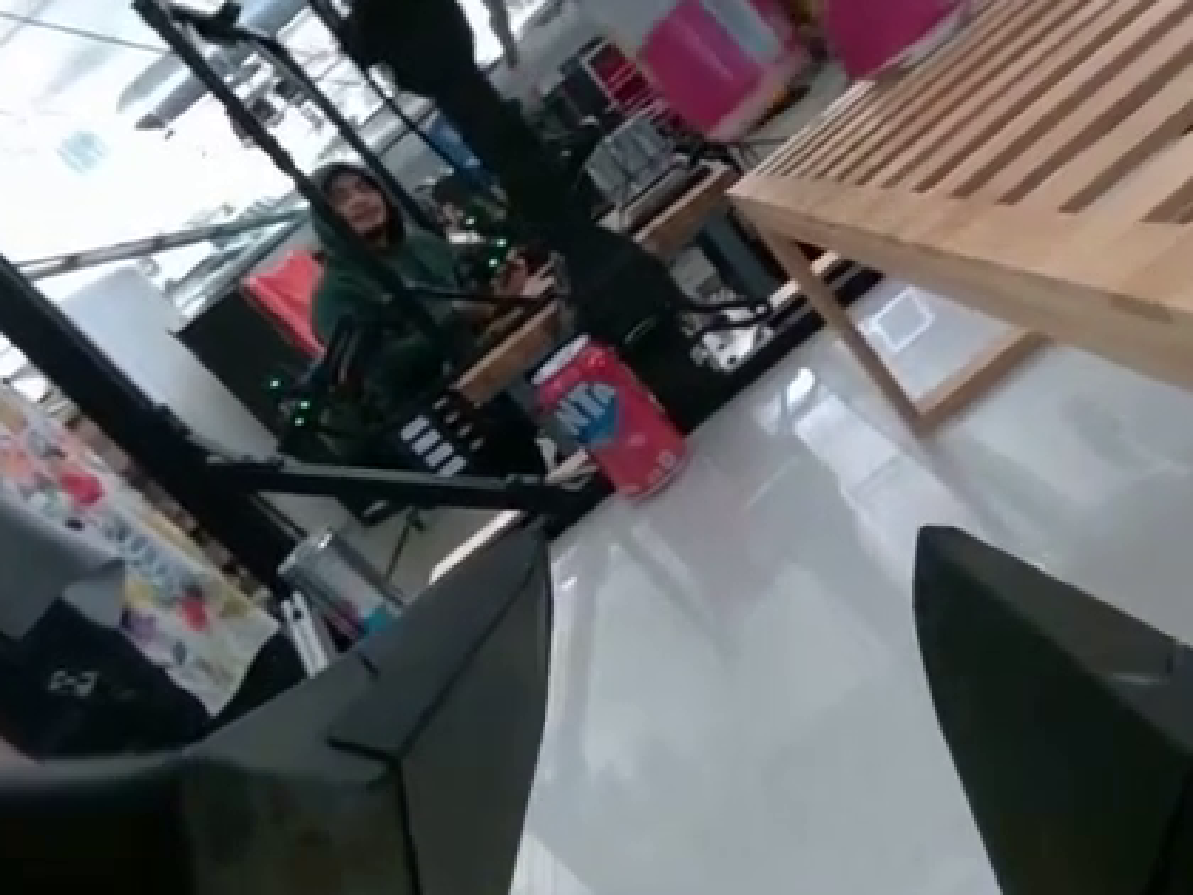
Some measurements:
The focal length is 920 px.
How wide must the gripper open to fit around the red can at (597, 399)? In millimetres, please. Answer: Roughly 66 millimetres.
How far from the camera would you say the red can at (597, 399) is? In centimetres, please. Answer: I'd say 69.5 centimetres.
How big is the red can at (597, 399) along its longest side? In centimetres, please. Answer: around 12.8 centimetres
